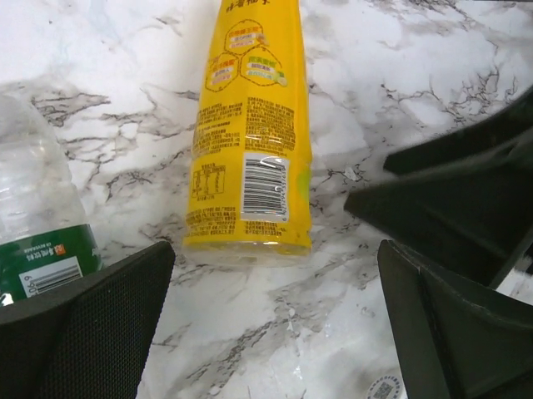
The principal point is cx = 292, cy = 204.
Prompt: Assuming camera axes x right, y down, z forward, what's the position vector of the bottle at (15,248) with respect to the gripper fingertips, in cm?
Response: (-10.0, -0.1, -1.1)

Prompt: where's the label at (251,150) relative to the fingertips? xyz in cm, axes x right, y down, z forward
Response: (-1.2, -4.4, 2.0)

